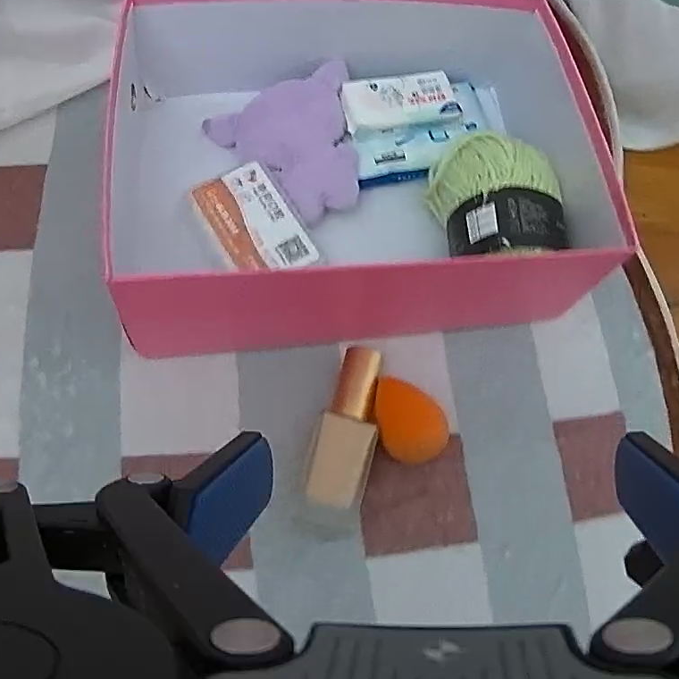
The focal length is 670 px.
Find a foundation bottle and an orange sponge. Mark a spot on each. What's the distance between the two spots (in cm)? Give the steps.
Foundation bottle: at (342, 452), depth ≈ 34.4 cm
Orange sponge: at (414, 421), depth ≈ 36.1 cm
Gap across the image ≈ 4.0 cm
Depth gap = 36.1 - 34.4 = 1.7 cm
Total distance = sqrt(gap across the image^2 + depth gap^2) = sqrt(4.0^2 + 1.7^2) = 4.3 cm
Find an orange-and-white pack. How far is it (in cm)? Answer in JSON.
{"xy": [253, 220], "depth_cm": 38.5}
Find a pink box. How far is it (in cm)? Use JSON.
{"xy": [342, 309], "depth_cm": 35.6}
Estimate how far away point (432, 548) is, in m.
0.362
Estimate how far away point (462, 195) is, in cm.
40.7
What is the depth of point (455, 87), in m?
0.490
